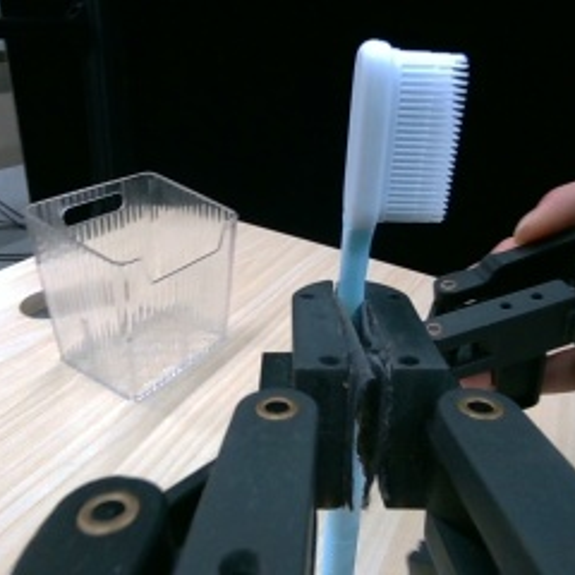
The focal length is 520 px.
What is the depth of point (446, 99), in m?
0.087
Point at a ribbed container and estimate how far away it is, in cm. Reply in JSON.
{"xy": [132, 235], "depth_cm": 39.3}
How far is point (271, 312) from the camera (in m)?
0.452
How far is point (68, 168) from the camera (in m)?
1.411
